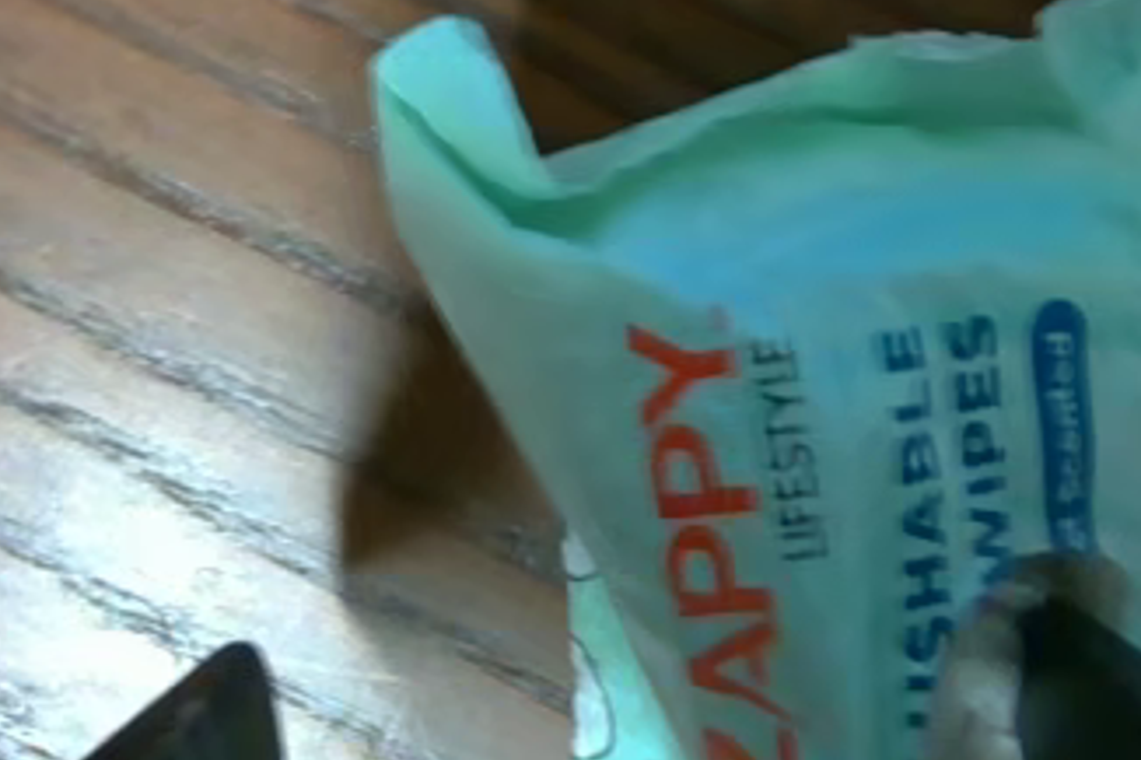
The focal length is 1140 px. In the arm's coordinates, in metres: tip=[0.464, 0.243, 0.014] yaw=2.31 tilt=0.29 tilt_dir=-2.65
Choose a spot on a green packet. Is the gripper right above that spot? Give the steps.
Green packet: pixel (869, 313)
Going straight down, the gripper lands at: (602, 658)
Error right in the picture ≈ 0.018 m
Error up in the picture ≈ 0.036 m
Picture right, in the arm's axes = (cos(yaw), sin(yaw)) = (cos(2.31), sin(2.31)) = (-0.674, 0.739)
Picture up, in the arm's axes = (-sin(yaw), cos(yaw)) = (-0.739, -0.674)
Move = error right × picture right + error up × picture up = 0.018 × (-0.674, 0.739) + 0.036 × (-0.739, -0.674) = (-0.039, -0.011) m
Goal = tip + move = (0.464, 0.243) + (-0.039, -0.011) = (0.425, 0.232) m
Length of the move = √((-0.039)² + (-0.011)²) = 0.041 m
Lined up (within 0.02 m)? 0.041 ≥ 0.02, so no
